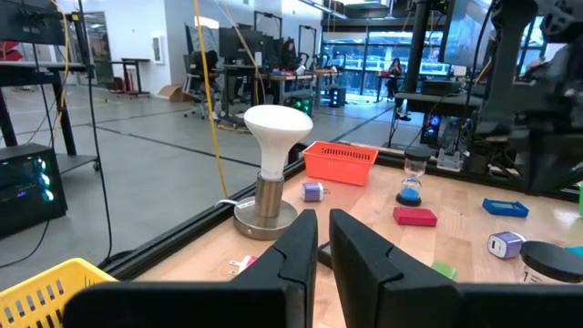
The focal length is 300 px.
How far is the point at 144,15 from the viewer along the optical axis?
5269mm

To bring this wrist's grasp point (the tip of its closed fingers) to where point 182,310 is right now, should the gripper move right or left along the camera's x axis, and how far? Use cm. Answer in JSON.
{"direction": "left", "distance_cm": 2.4}

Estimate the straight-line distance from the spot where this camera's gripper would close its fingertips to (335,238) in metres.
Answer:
0.02

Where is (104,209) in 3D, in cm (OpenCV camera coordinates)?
(-133.3, 29.1, 206.0)

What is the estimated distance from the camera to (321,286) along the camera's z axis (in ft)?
1.11

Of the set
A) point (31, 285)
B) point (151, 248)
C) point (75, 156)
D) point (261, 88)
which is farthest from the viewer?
point (261, 88)

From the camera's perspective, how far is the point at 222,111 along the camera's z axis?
4.45 meters

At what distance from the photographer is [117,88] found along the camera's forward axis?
230.75 inches

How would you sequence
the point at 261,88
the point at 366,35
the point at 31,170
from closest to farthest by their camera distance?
the point at 31,170, the point at 261,88, the point at 366,35

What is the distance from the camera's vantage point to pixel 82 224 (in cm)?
186.4

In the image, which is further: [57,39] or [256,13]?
[256,13]

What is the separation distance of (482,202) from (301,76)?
3.92 meters

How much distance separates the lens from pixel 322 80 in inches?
205.91

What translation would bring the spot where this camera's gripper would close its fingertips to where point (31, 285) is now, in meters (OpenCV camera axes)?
(-0.235, 0.082, 0.141)

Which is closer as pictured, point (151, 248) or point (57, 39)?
point (151, 248)

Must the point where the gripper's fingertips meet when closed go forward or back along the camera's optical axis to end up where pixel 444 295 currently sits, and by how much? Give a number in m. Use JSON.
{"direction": "back", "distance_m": 0.071}

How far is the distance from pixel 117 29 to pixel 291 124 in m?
6.55

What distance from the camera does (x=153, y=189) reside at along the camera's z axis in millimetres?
2327

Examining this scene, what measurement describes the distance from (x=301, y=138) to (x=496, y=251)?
31.5cm

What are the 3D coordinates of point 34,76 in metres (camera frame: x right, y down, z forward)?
(-1.962, -0.692, 2.209)

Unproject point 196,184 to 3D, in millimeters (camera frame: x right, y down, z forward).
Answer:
(-812, 140, 2457)

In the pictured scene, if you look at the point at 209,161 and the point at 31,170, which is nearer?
the point at 31,170

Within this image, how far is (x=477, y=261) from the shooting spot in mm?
398

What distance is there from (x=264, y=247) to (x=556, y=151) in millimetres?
392

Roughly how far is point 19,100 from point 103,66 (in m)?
1.77

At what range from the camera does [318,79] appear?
500.5cm

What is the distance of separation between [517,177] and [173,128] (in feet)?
13.74
